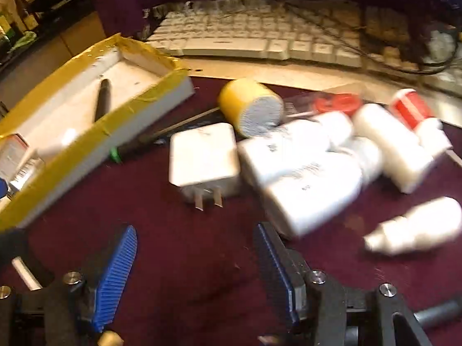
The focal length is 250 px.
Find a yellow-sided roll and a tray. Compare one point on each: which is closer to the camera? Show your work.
Yellow-sided roll: at (249, 106), depth ~ 17.3 cm
Tray: at (74, 155), depth ~ 20.4 cm
Depths: 17.3 < 20.4
Answer: yellow-sided roll
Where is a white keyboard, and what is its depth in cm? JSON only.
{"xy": [268, 31], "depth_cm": 25.2}
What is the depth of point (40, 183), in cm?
19.2
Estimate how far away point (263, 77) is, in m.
0.242
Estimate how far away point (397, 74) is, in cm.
17.2
